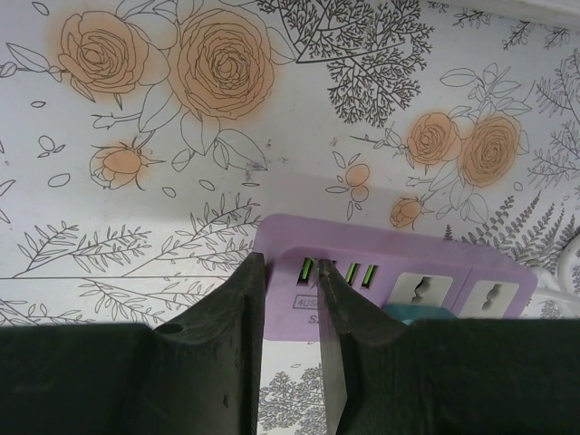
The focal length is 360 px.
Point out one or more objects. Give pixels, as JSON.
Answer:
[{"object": "teal plug", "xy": [421, 313]}]

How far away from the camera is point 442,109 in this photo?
0.172 meters

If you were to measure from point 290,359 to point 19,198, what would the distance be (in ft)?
0.513

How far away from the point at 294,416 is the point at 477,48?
23.5 centimetres

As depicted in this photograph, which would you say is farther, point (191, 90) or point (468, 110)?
point (468, 110)

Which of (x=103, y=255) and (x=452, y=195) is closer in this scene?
(x=103, y=255)

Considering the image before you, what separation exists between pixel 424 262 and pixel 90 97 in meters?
0.150

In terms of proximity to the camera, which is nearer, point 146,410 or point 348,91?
point 146,410

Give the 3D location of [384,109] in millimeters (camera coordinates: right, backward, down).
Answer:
(45, -162, -50)

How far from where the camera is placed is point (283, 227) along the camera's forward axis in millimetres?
159

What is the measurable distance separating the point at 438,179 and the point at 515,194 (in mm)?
61

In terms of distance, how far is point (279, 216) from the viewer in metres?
0.167

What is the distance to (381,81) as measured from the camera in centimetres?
15.7

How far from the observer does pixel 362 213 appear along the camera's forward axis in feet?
0.598

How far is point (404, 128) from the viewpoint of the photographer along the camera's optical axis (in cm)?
17.0

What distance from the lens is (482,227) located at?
214 mm

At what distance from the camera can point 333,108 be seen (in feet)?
0.508

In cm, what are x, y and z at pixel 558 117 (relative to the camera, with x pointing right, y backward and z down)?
(15.3, -19.7, -5.7)
